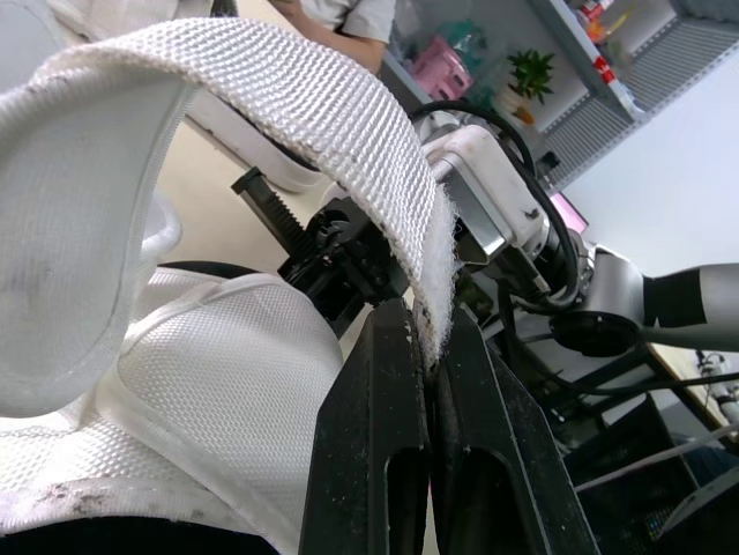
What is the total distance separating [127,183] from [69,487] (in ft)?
0.194

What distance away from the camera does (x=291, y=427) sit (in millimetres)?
123

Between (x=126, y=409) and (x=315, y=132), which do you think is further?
(x=126, y=409)

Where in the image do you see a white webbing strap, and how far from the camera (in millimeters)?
[345, 128], 69 millimeters

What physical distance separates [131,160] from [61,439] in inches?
2.45

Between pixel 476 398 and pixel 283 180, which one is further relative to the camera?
pixel 283 180

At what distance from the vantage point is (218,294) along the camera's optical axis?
0.147m

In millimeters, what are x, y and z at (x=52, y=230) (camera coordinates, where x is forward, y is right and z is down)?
(72, -51, -8)

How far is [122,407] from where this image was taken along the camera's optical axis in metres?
0.099

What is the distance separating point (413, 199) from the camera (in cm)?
7.6

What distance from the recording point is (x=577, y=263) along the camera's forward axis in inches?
11.16

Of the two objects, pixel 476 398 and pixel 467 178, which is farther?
pixel 467 178

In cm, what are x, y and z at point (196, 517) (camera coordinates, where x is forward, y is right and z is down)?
(9.2, -3.5, 4.9)

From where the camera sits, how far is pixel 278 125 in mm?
64

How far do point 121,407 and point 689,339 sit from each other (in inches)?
14.09

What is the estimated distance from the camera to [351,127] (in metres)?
0.070

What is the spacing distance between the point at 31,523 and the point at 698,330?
1.223ft

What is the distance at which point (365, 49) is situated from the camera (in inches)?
42.40
